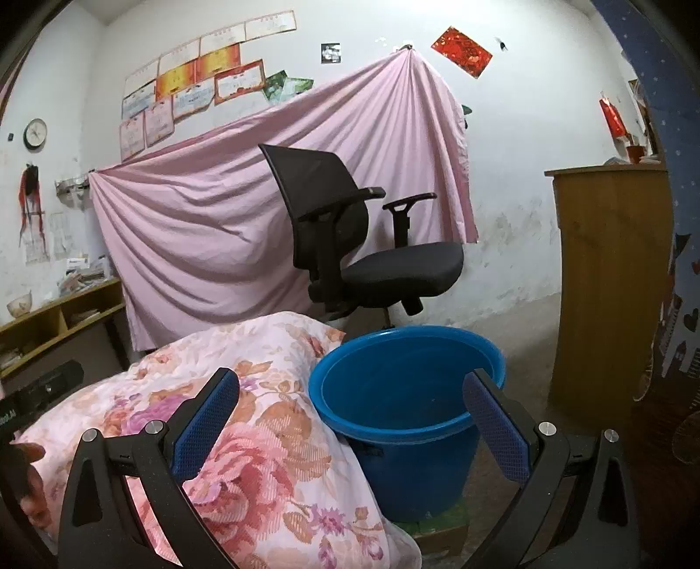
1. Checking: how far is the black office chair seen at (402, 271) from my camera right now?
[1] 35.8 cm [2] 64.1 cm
[2]
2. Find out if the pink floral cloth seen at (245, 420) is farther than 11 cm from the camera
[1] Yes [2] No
[1]
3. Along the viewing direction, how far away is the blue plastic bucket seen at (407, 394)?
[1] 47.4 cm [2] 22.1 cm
[1]
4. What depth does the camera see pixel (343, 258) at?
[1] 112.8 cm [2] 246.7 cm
[1]
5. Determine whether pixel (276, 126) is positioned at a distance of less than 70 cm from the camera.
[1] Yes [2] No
[2]
